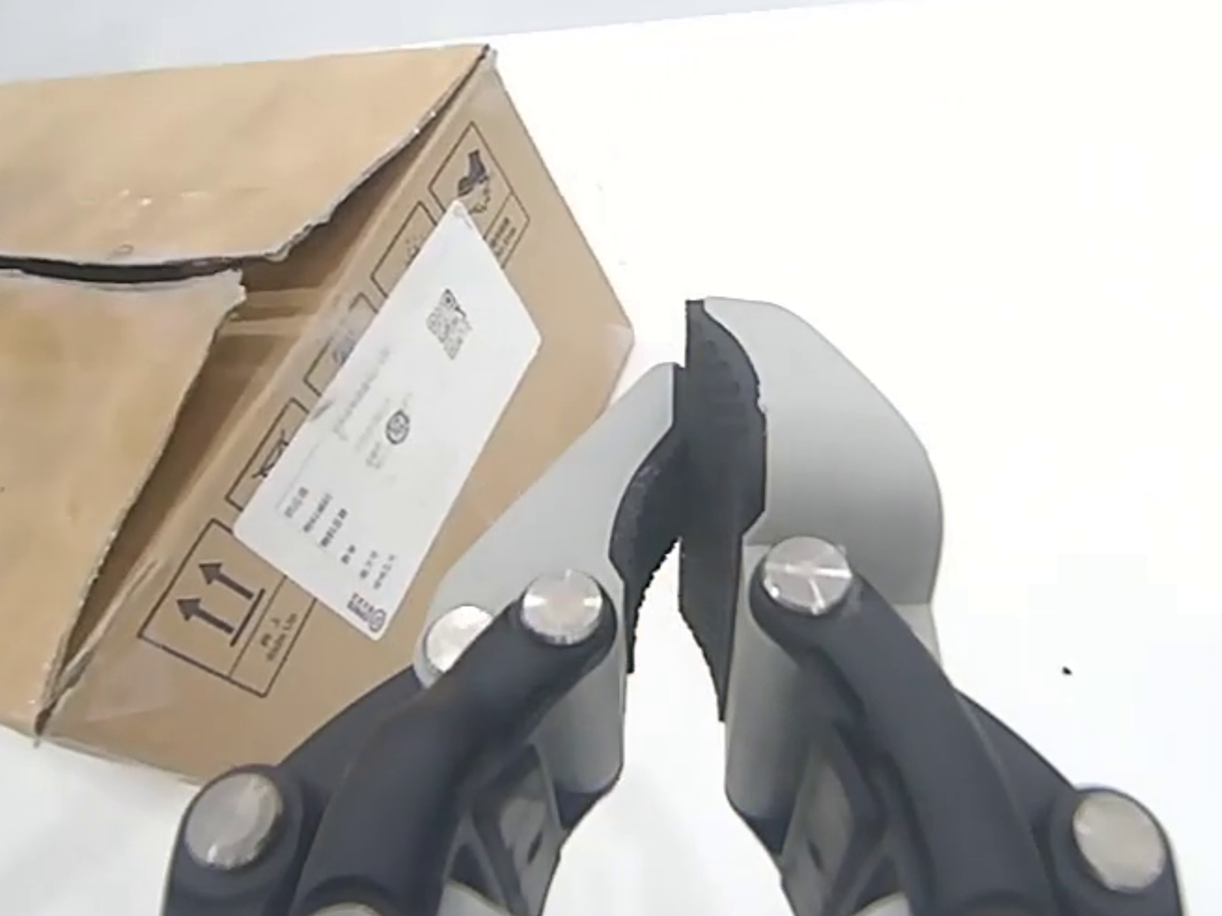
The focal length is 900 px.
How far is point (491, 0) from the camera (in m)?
1.952
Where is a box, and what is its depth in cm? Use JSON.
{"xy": [4, 430], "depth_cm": 25.7}
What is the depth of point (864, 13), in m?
0.533
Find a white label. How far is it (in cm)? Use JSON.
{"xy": [379, 430], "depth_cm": 28.4}
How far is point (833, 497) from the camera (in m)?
0.097
